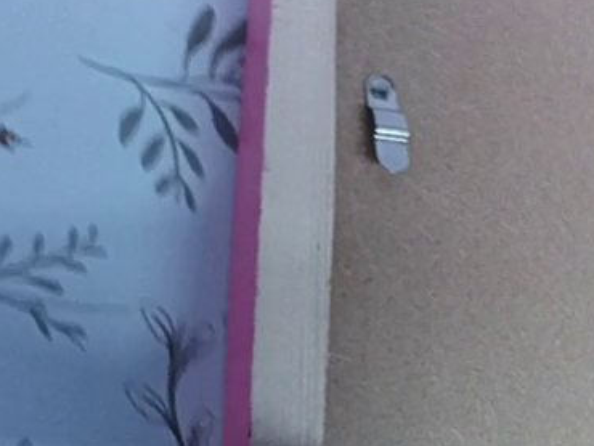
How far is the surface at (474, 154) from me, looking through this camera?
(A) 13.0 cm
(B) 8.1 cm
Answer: (A) 13.0 cm
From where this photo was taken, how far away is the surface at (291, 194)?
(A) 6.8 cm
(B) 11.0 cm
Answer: (B) 11.0 cm
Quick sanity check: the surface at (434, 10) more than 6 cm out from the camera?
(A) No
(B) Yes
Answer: (B) Yes
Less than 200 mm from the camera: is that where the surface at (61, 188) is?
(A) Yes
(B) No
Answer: (A) Yes
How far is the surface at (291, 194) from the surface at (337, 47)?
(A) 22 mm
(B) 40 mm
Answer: (B) 40 mm
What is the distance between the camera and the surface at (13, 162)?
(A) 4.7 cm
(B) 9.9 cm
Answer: (B) 9.9 cm
